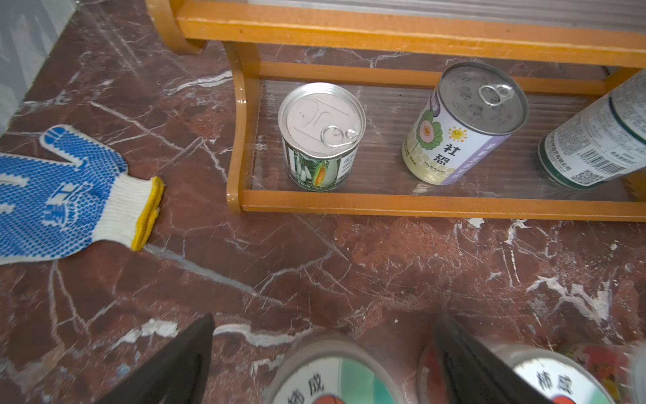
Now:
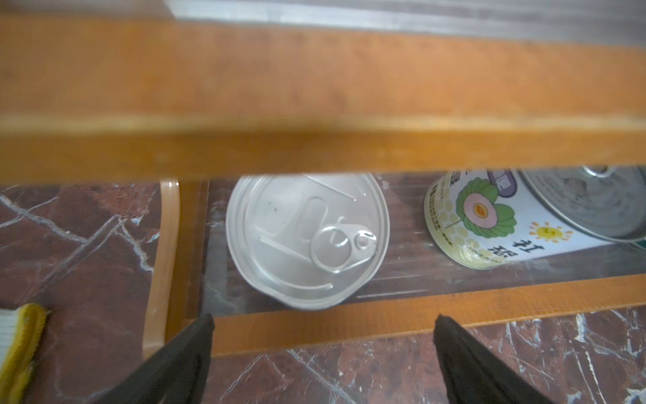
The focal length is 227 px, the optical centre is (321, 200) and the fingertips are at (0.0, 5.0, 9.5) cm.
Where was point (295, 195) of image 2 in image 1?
[314, 110]
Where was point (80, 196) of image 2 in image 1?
[178, 124]
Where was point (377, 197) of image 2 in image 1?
[361, 115]
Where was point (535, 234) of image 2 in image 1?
[451, 138]
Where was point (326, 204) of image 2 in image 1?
[331, 115]
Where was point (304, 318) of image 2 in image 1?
[315, 195]
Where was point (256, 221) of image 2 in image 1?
[293, 120]
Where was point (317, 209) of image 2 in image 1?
[326, 118]
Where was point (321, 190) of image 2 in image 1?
[329, 108]
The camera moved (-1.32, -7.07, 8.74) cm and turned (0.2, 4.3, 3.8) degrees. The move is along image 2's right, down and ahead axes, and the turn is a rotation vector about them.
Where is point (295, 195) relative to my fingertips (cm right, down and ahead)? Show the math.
In image 1: (314, 110)
Lens distortion: small, but non-square pixels can throw off triangulation
Estimated depth ≈ 10.9 cm
Right of the camera = (x − centre x) × depth / focal length = (295 − 321) × 10.9 / 227 = -1.2 cm
Down from the camera = (y − centre y) × depth / focal length = (195 − 200) × 10.9 / 227 = -0.2 cm
From the fingertips = (right, down, depth) − fingertips = (-1.2, -0.2, 10.9) − (0.0, 5.0, 9.5) = (-1.2, -5.2, 1.4) cm
Between the fingers? no
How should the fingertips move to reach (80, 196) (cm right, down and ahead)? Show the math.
In image 1: (178, 124)
Lens distortion: small
Without the rotation = (178, 124) rotated by (-0.2, -4.3, -3.8) degrees = (148, 132)
Parallax in x = 148 − 80 = 68 px
Pixels from centre = 148 − 321 = -173 px
Depth = (focal length × move right − pixels from centre × move ahead) / parallax = (227 × (-1.32) − (-173) × 8.74) / 68 = (-299.64 − (-1512.02)) / 68 = 1212.38 / 68 = 17.8 cm
Right of the camera = (x − centre x) × depth / focal length = (80 − 321) × 17.8 / 227 = -18.9 cm
Down from the camera = (y − centre y) × depth / focal length = (196 − 200) × 17.8 / 227 = -0.3 cm
From the fingertips = (right, down, depth) − fingertips = (-18.9, -0.3, 17.8) − (0.0, 5.0, 9.5) = (-18.9, -5.3, 8.3) cm
Between the fingers? no
